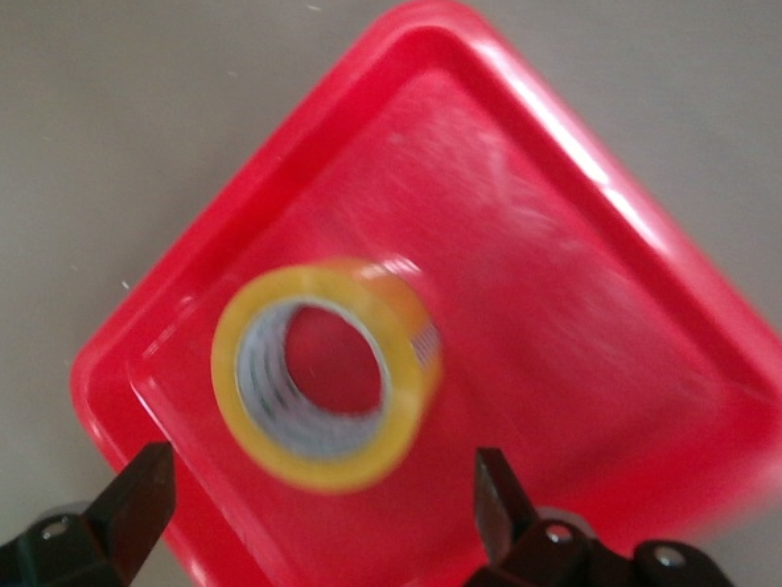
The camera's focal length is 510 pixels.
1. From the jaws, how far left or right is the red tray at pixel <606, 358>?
right: 5 in
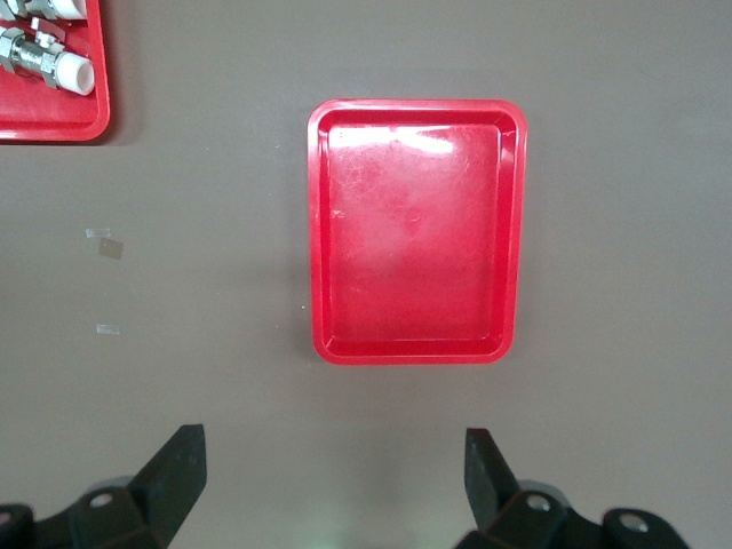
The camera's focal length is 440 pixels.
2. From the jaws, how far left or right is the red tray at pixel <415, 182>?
right: 3 in
